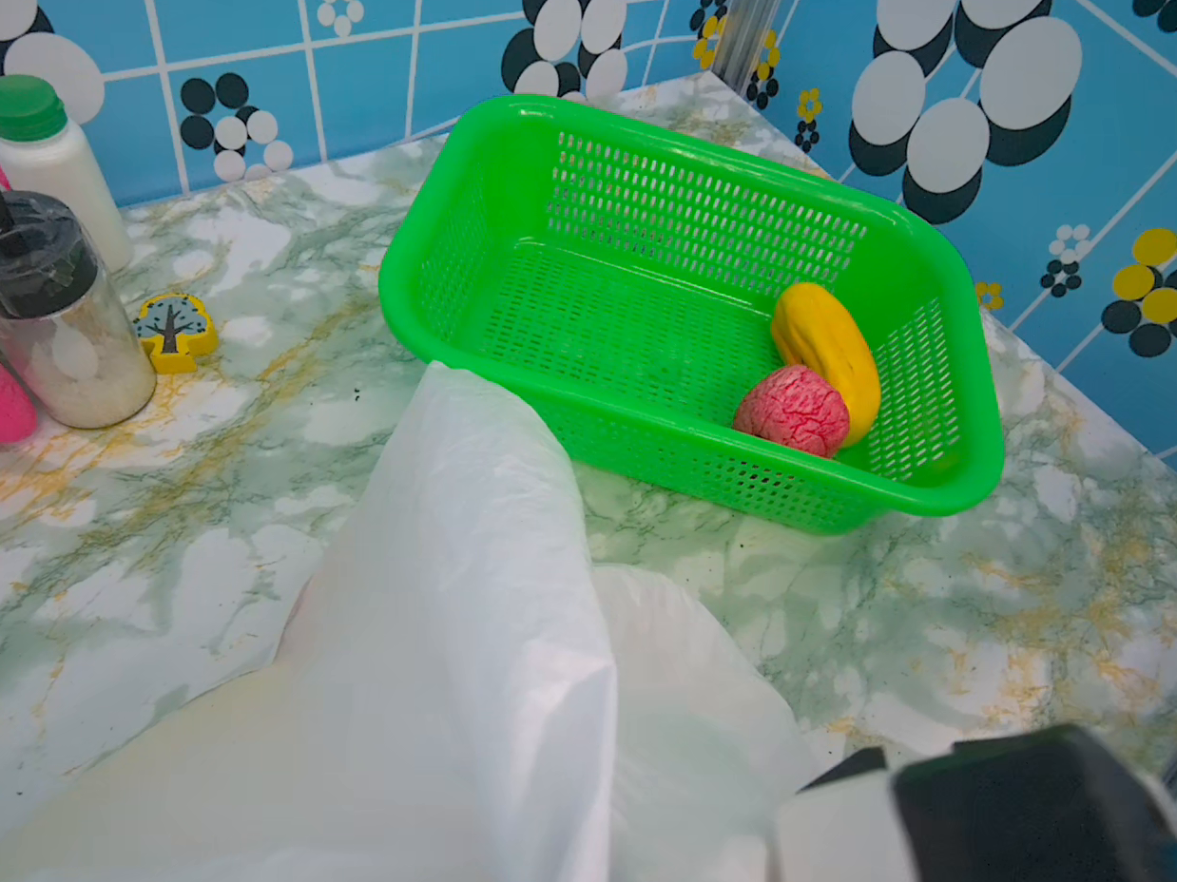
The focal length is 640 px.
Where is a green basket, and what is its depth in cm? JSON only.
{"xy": [597, 255], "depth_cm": 53.9}
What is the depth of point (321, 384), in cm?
44.1
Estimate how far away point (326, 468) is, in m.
0.41
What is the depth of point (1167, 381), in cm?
55.9
